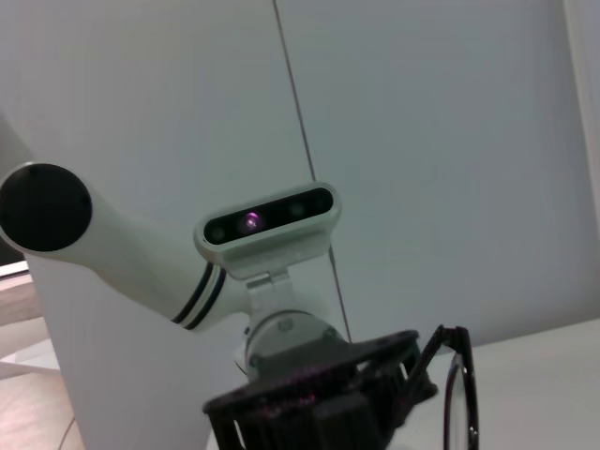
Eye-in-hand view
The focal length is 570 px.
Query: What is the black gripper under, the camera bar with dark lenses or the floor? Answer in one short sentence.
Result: The black gripper is under the camera bar.
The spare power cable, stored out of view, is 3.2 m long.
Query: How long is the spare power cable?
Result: 3.2 m
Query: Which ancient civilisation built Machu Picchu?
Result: The Inca
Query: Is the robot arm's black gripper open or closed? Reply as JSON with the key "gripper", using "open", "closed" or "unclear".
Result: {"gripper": "unclear"}
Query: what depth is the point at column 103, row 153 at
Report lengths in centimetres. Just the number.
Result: 69.6
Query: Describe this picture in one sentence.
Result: A pale robot arm with a camera mounted near its wrist and a black gripper at its end is seen in front of a plain, light grey wall.
